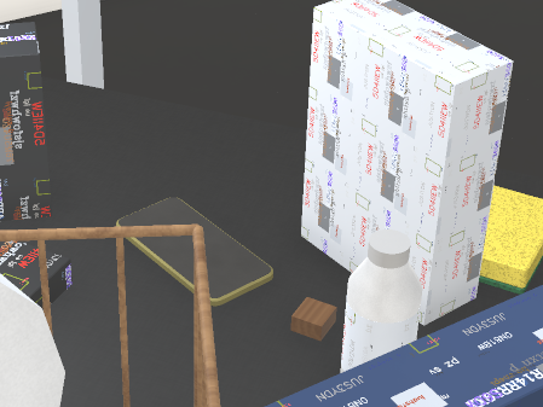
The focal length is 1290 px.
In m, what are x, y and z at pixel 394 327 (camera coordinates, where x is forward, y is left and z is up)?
(0.940, -0.090, -0.091)

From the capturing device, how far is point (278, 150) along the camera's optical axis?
4.174 feet

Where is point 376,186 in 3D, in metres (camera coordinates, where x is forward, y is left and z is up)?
(1.042, -0.085, 0.014)

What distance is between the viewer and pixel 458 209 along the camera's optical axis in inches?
39.70

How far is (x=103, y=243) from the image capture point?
44.72 inches

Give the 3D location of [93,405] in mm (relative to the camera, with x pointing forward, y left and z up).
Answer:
(967, 134, -152)

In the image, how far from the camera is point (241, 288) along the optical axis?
1.078m

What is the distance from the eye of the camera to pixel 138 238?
3.706 feet

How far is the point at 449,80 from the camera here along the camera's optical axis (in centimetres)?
93.3

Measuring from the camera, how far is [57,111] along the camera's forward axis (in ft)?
4.332

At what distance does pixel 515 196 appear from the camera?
116.8 cm

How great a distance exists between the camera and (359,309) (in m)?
0.939
